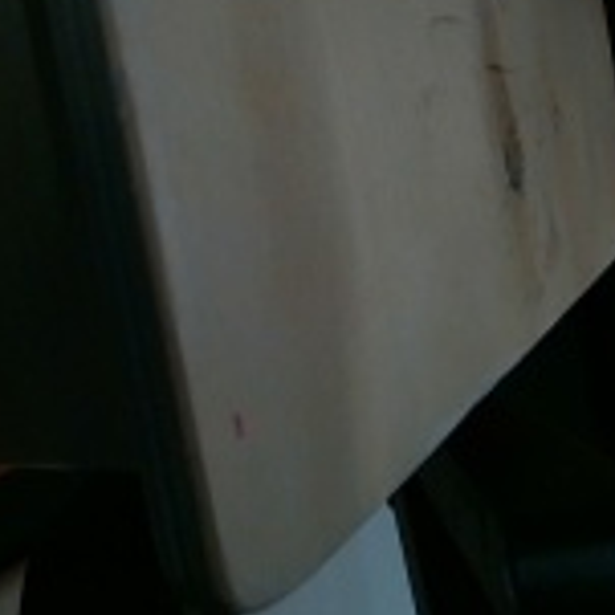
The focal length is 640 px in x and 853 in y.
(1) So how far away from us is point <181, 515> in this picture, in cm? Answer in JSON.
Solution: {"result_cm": 5.6}
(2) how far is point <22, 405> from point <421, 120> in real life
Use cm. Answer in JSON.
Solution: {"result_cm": 6.4}
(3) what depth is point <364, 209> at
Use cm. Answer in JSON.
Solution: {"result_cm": 7.6}
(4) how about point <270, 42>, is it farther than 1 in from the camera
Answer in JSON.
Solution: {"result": true}
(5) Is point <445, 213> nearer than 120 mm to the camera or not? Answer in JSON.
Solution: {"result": true}
